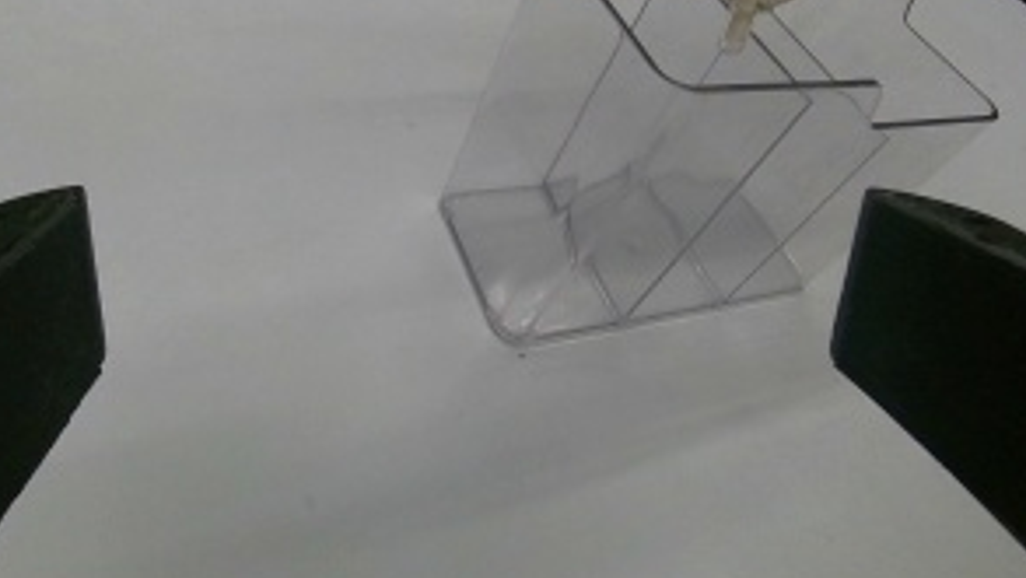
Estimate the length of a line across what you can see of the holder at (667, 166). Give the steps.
Physical size ≈ 14.4 cm
Edges: (459, 151), (936, 55)
Size in the image = √((936 - 459)² + (151 - 55)²) = 487 px
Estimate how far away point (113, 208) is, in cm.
22.2
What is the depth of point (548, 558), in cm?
18.7
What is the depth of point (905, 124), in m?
0.193
